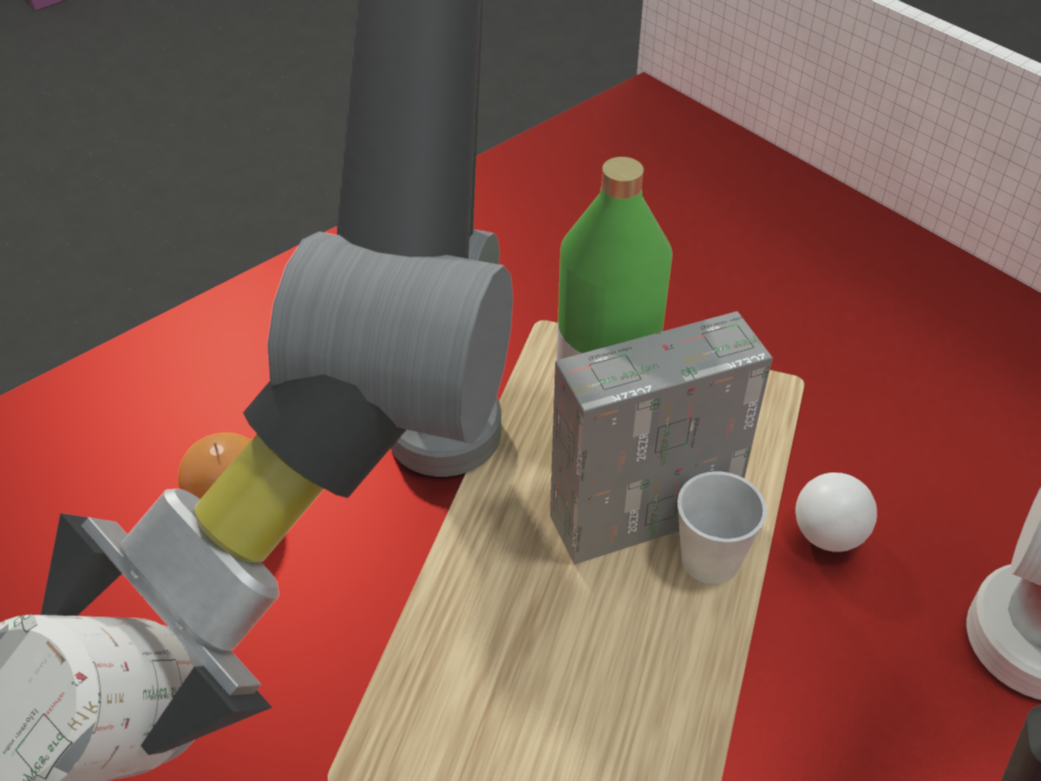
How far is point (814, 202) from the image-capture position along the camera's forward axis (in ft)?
4.33

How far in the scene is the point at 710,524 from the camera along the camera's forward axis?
3.205 ft

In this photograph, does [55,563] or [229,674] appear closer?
[229,674]

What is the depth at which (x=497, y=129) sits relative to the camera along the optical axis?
9.027 feet

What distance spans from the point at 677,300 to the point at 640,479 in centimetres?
34.0

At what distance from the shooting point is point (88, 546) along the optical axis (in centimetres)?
52.1

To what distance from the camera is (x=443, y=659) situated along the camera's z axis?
907 millimetres

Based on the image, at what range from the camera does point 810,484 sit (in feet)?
3.16

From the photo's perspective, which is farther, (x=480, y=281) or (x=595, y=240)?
(x=595, y=240)

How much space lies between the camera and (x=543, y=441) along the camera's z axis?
106.5cm

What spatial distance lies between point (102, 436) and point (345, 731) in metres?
0.40

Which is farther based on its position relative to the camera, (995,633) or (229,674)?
(995,633)

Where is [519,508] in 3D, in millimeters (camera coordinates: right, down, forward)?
(-1, 106, 1010)

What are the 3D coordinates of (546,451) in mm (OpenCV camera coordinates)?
(25, 57, 1056)

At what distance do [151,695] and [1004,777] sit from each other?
0.37 meters

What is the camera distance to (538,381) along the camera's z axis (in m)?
1.12

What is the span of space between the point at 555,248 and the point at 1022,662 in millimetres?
639
